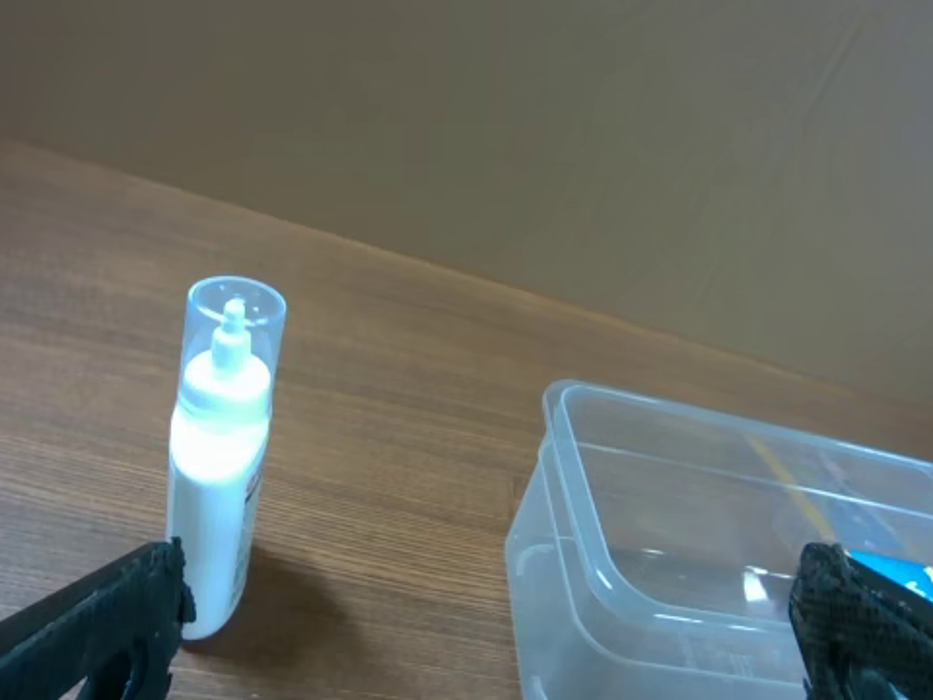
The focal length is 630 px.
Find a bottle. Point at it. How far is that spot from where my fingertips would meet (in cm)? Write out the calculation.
Where the fingertips would meet: pixel (487, 575), depth ≈ 9.5 cm
Bottle: pixel (234, 317), depth ≈ 19.8 cm
Ahead = object depth - fingertip depth = 19.8 - 9.5 = 10.3 cm
Right of the fingertips ≈ -8.1 cm
Down from the fingertips ≈ -4.4 cm
Total distance = √(ahead² + right² + down²) = √(10.3² + (-8.1)² + (-4.4)²) = 13.8 cm
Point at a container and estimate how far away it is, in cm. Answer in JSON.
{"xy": [683, 494], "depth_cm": 34.5}
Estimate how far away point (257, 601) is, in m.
0.262
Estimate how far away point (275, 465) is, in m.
0.329
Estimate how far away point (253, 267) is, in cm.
49.3
